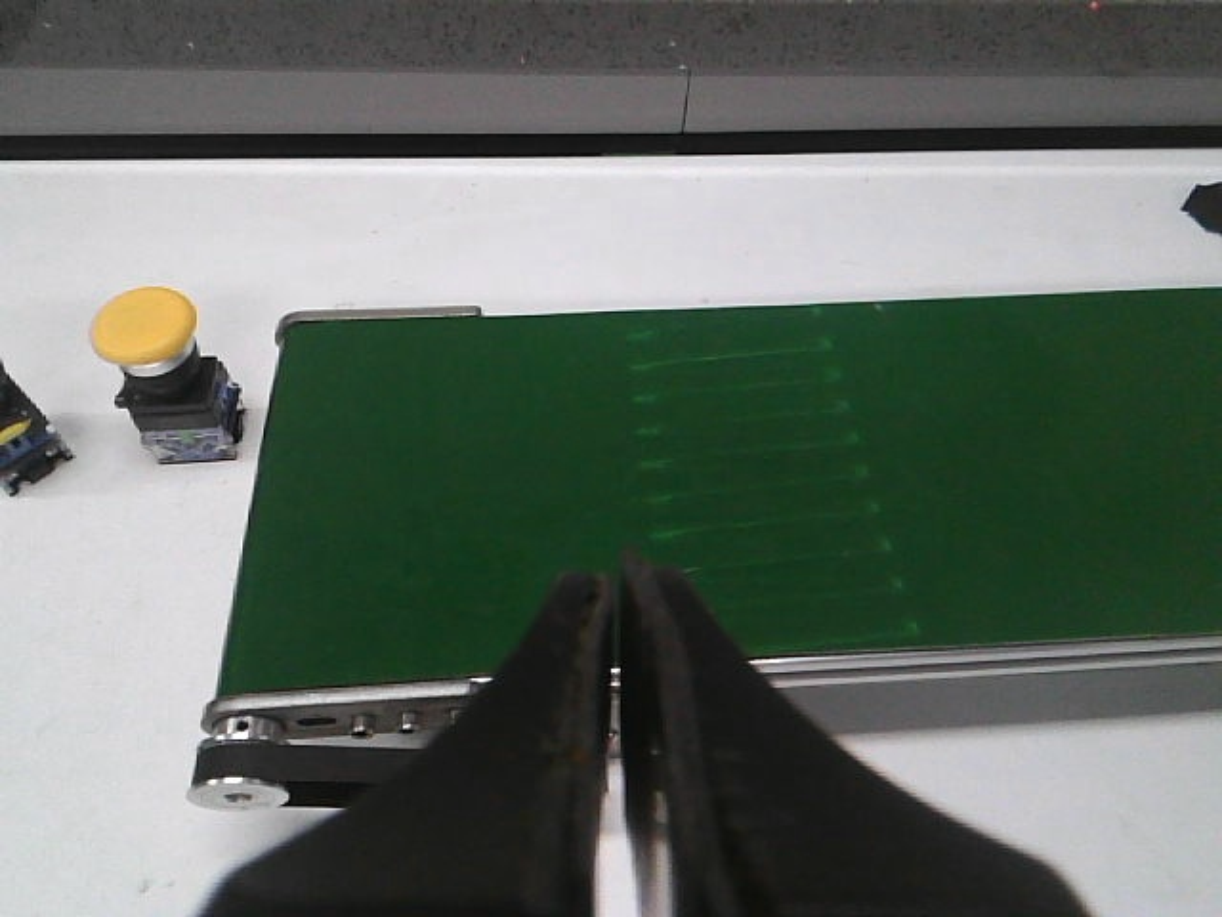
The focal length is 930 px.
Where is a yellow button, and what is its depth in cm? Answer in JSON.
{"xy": [146, 325], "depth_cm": 35.9}
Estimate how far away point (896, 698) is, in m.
0.319
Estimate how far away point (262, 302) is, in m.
0.468
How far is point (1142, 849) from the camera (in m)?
0.325
